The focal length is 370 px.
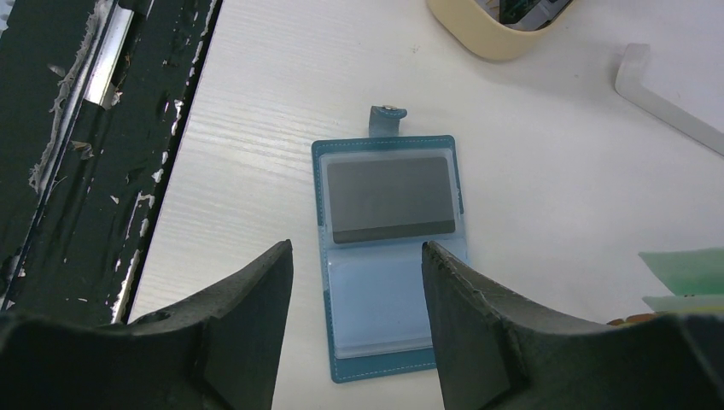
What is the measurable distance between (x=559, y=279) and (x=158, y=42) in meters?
0.332

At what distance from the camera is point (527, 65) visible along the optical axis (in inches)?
11.59

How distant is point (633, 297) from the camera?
11.04 inches

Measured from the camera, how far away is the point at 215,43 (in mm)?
257

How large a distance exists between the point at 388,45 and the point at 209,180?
163 mm

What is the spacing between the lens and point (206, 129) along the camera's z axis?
0.813 ft

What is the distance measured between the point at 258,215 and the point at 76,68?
0.150 m

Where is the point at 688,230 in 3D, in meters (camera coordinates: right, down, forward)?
(0.267, 0.019, 0.297)

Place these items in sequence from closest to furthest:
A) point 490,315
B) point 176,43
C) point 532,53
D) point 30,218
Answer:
point 490,315 → point 30,218 → point 176,43 → point 532,53

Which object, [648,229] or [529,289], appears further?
[648,229]

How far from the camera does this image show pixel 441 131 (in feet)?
0.899

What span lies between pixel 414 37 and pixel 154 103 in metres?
0.192

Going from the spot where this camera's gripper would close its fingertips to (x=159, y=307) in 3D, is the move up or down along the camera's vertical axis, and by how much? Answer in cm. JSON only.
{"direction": "down", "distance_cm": 4.6}

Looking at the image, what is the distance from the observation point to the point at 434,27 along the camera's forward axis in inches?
11.26

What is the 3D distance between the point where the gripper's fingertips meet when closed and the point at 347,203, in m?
0.099

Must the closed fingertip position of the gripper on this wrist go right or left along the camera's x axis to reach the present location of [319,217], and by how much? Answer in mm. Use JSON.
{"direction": "left", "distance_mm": 25}

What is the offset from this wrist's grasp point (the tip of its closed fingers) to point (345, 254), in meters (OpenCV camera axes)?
(-0.008, 0.015, 0.091)

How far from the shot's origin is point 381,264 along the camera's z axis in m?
0.242

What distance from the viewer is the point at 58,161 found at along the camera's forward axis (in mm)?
227

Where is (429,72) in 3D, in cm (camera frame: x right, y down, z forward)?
(5.2, -10.2, 28.0)

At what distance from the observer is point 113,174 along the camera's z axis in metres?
0.233

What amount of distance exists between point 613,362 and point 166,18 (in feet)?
1.003

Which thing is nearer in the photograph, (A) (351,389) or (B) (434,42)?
(A) (351,389)

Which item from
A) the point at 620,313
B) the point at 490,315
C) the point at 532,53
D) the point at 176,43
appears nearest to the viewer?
the point at 490,315

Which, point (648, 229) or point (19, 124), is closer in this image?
point (19, 124)

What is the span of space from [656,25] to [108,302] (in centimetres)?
47.7

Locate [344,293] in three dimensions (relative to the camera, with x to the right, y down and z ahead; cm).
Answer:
(-1.0, 5.5, 23.5)
